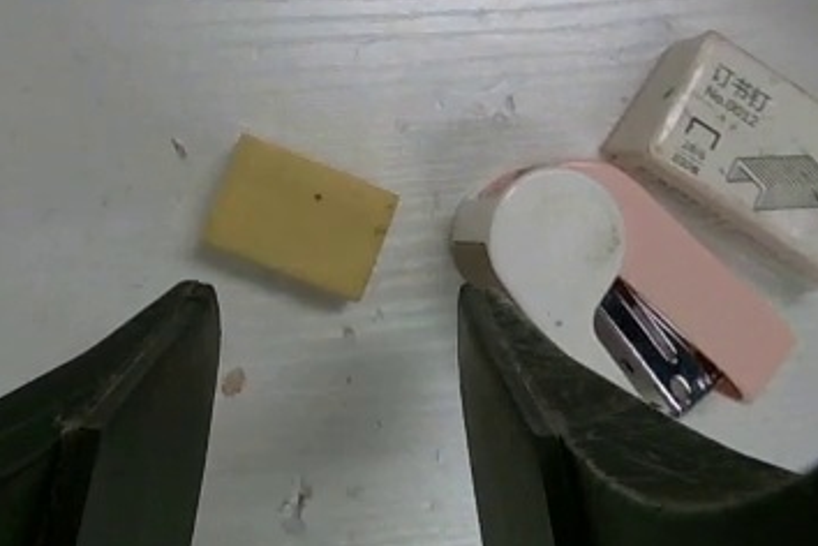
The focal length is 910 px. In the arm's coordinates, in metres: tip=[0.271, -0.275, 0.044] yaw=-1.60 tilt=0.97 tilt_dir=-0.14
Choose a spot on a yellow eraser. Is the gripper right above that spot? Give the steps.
Yellow eraser: pixel (310, 223)
Where the gripper would land: (323, 297)
Gap right in the picture ~ -0.002 m
Gap up in the picture ~ 0.014 m
Picture right, in the arm's axes = (cos(yaw), sin(yaw)) = (cos(-1.60), sin(-1.60)) = (-0.029, -1.000)
Picture up, in the arm's axes = (-sin(yaw), cos(yaw)) = (1.000, -0.029)
Move = gap right * picture right + gap up * picture up = -0.002 * (-0.029, -1.000) + 0.014 * (1.000, -0.029) = (0.014, 0.002) m
New position = tip + move = (0.271, -0.275) + (0.014, 0.002) = (0.285, -0.273) m
Distance to move = sqrt(0.014**2 + 0.002**2) = 0.014 m
Lined up (within 0.02 m)? 0.014 < 0.02, so yes
